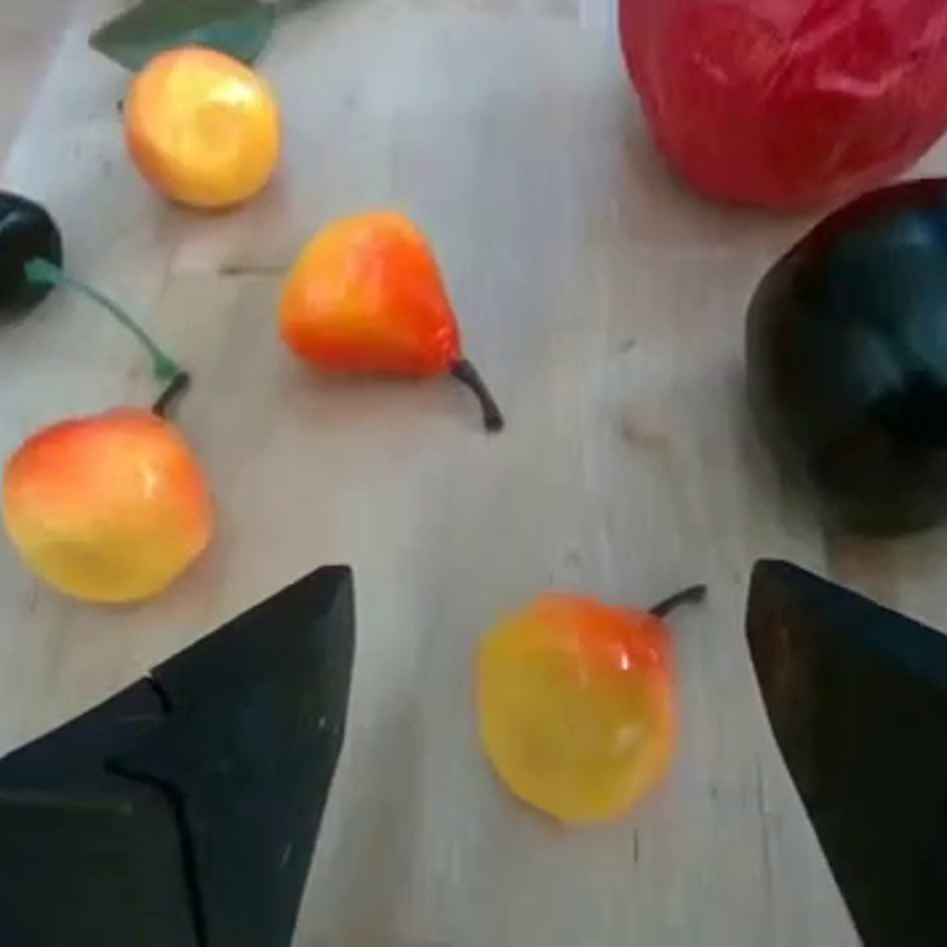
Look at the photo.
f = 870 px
Suppose you stand behind the camera facing the same way. Which shoulder, left or right, is the plum farther from?
A. right B. left
B. left
In standard image pixel coordinates, would the check x(the small orange-yellow fruit at x=574, y=705) > x(the plum) pass?
A. yes B. no
B. no
